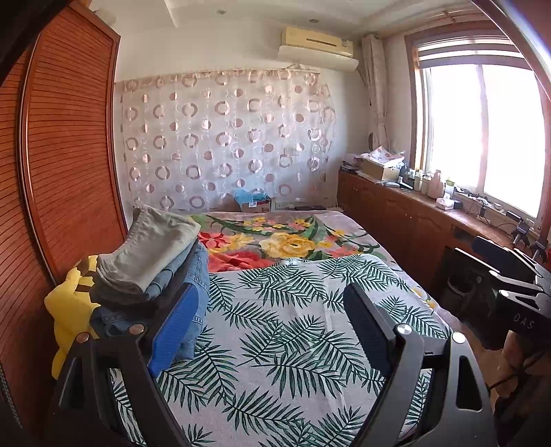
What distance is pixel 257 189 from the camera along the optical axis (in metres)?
2.209

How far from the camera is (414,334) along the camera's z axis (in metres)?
0.064

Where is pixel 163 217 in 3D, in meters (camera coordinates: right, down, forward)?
(-0.226, -0.031, 0.414)

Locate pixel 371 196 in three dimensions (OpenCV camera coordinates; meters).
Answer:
(0.930, -0.330, 1.805)

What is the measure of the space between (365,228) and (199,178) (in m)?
1.712

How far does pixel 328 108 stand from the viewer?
6.470ft

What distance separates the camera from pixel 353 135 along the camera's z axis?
2129 mm

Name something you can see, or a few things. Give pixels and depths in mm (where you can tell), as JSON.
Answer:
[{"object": "wardrobe", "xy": [65, 165]}, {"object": "leaf-print sheet", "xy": [282, 330], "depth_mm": 358}]

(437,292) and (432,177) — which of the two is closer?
(437,292)

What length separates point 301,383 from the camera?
0.839 ft

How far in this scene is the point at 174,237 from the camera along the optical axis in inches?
15.21

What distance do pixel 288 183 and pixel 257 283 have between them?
1866mm

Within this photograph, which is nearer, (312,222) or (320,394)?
(320,394)

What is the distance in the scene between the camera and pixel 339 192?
2.316 m

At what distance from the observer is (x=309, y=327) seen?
362 mm

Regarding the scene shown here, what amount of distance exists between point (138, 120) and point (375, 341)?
236.2 centimetres

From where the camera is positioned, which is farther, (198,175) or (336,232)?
(198,175)

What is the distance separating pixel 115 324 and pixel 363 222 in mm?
2076
